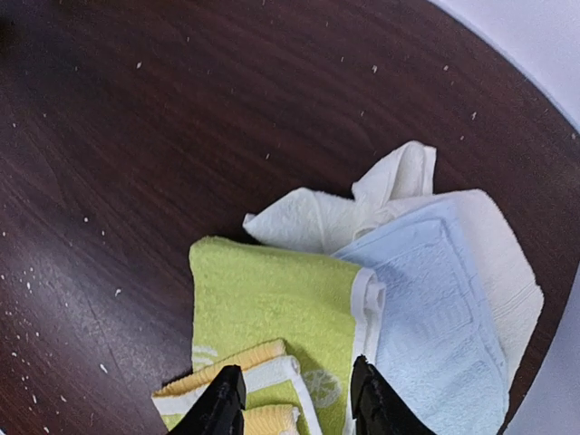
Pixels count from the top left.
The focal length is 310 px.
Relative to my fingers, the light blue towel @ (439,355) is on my right.
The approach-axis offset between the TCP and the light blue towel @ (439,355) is 2.6 inches.
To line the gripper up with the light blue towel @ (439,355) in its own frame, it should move 3.9 inches right and 3.0 inches down.
